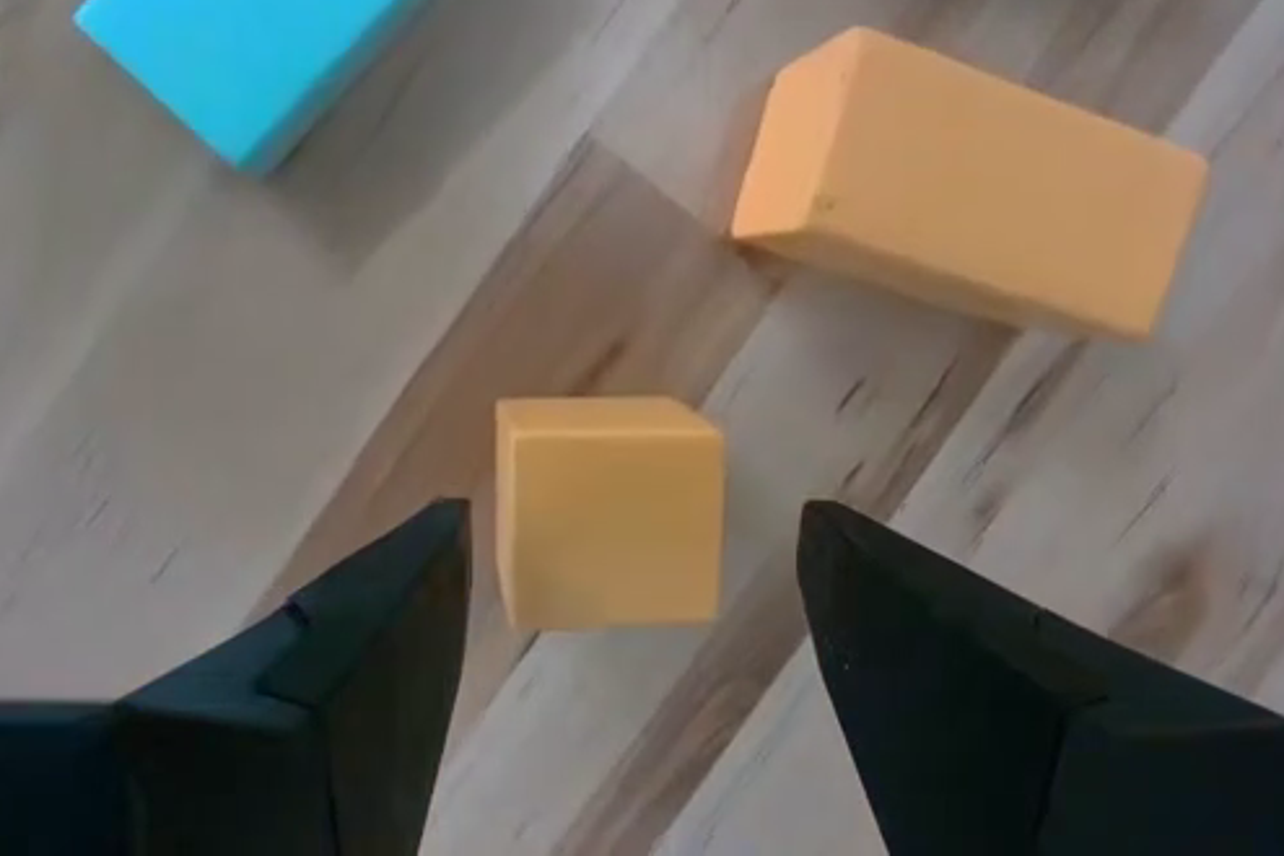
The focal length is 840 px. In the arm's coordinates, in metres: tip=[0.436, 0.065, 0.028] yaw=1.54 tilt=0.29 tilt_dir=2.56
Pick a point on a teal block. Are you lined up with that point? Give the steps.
Teal block: at (247, 11)
Going straight down, the gripper lands at: (636, 526)
Error right in the picture ≈ -0.052 m
Error up in the picture ≈ 0.071 m
Picture right, in the arm's axes = (cos(yaw), sin(yaw)) = (cos(1.54), sin(1.54)) = (0.031, 1.000)
Picture up, in the arm's axes = (-sin(yaw), cos(yaw)) = (-1.000, 0.031)
Move = error right × picture right + error up × picture up = -0.052 × (0.031, 1.000) + 0.071 × (-1.000, 0.031) = (-0.073, -0.050) m
New position = tip + move = (0.436, 0.065) + (-0.073, -0.050) = (0.363, 0.015) m
Length of the move = √((-0.073)² + (-0.050)²) = 0.088 m
Lined up (within 0.02 m)? 0.088 ≥ 0.02, so no
